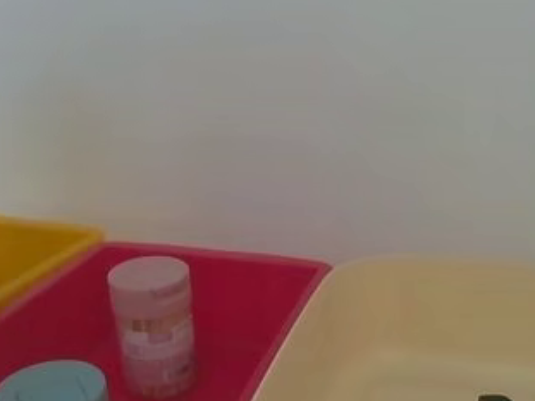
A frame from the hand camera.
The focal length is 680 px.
Q1. Depth estimate for the pink-lidded jar near (148, 286), please. Give it in mm. Tell me briefly.
A1. 399mm from the camera.

Q2. Am I right that the pink-lidded jar near (148, 286) is wider than 20mm? Answer yes or no.
A2. yes

Q3. What's the end-to-end length of the pink-lidded jar near (148, 286)? Give it in mm. Tell me briefly.
A3. I'd put the pink-lidded jar near (148, 286) at 89mm.

